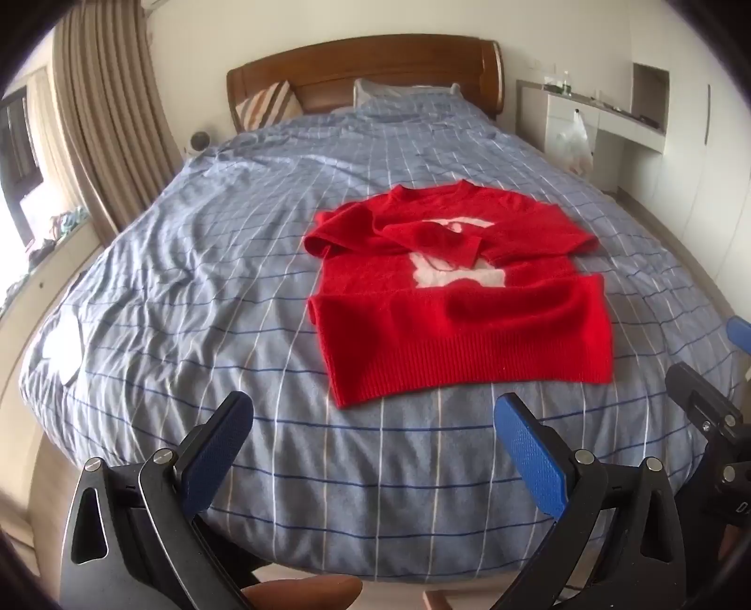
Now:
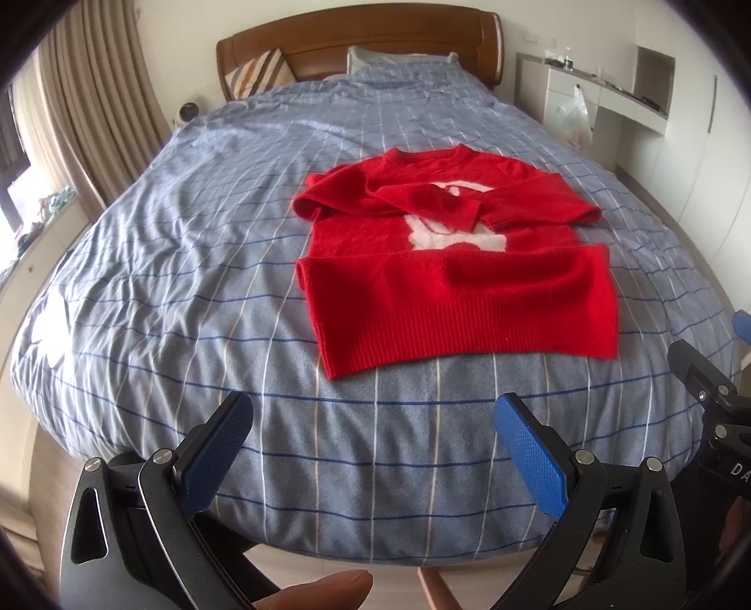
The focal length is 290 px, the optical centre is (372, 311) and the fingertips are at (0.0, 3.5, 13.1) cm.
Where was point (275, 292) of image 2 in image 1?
[288, 325]
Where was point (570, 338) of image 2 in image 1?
[566, 365]
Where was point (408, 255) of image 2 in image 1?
[412, 293]
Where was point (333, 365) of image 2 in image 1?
[342, 394]
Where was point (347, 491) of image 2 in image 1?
[354, 511]
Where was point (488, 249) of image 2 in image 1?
[488, 284]
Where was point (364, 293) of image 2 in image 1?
[371, 329]
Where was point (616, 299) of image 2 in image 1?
[611, 325]
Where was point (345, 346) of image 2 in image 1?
[353, 377]
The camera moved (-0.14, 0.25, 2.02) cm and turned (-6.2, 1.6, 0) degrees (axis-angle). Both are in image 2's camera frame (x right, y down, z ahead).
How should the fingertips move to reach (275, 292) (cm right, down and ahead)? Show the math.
Match in image 1: (288, 325)
Lens distortion: small
Corrected for the turn = (288, 325) rotated by (6.2, -1.6, 0) degrees = (279, 294)
Disparity in x = 279 - 275 = 4 px, too small to triangulate
Depth by eye: about 29.6 cm
Right of the camera: about -10.2 cm
Down from the camera: about -2.1 cm
From the fingertips = (right, down, depth) - fingertips = (-10.2, -2.1, 29.6) - (0.0, 3.5, 13.1) = (-10.2, -5.6, 16.5) cm
Would closing now pinch that exact spot? no
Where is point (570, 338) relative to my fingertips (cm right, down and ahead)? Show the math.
Match in image 1: (566, 365)
Lens distortion: large, but it has little effect on this depth
Corrected for the turn = (566, 365) rotated by (6.2, -1.6, 0) degrees = (552, 332)
Disparity in x = 552 - 570 = -18 px
Pixels from centre = 552 - 372 = 180 px
Depth = (focal length * move right - pixels from centre * move ahead) / disparity = (290 * (-0.14) - 180 * 2.02) / (-18) = (-40.6 - 363.6) / (-18) = -404.2 / (-18) = 22.5 cm
Right of the camera: about 18.7 cm
Down from the camera: about 2.5 cm
From the fingertips = (right, down, depth) - fingertips = (18.7, 2.5, 22.5) - (0.0, 3.5, 13.1) = (18.7, -1.0, 9.4) cm
Would closing now pinch that exact spot? no
